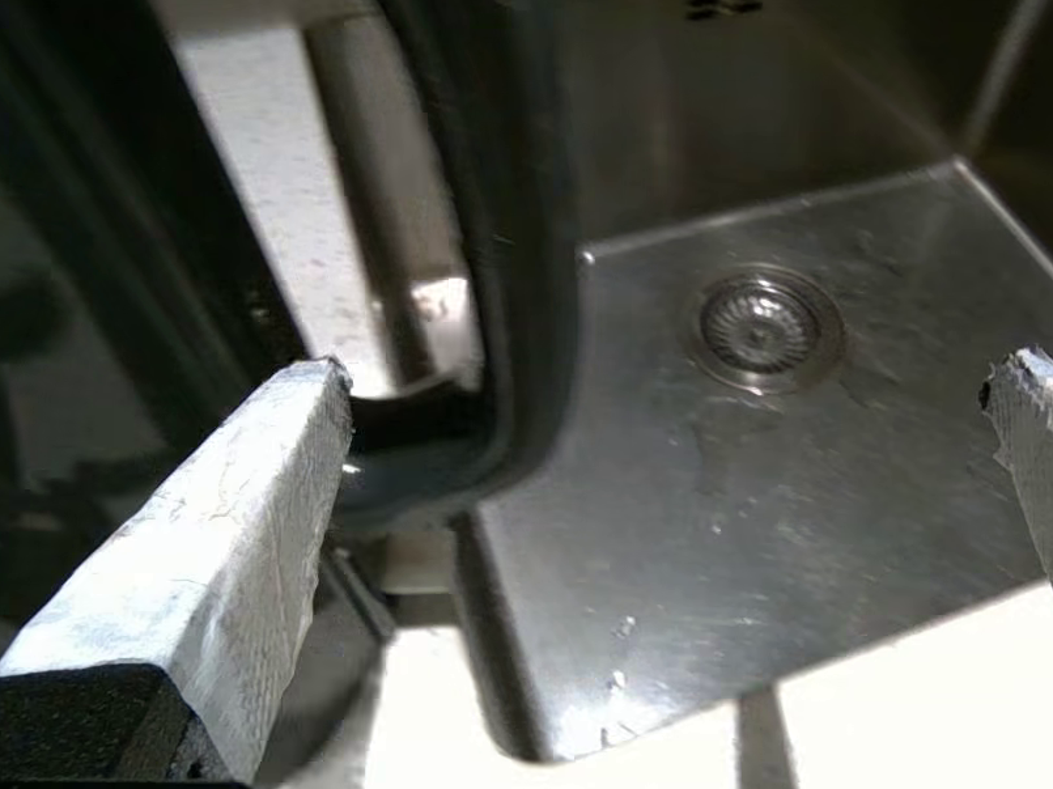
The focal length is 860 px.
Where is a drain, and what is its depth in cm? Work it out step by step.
Pixel: (760, 322)
Edge pixels: (686, 330), (841, 330)
Span in the image = 841 − 686 = 155 px
True span ≈ 11.3 cm
Depth = focal length × true span ÷ span in the image = 860 × 11.3 ÷ 155 = 62.7 cm
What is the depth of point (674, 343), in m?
0.609
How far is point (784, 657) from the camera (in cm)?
48.6
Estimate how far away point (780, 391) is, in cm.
58.9
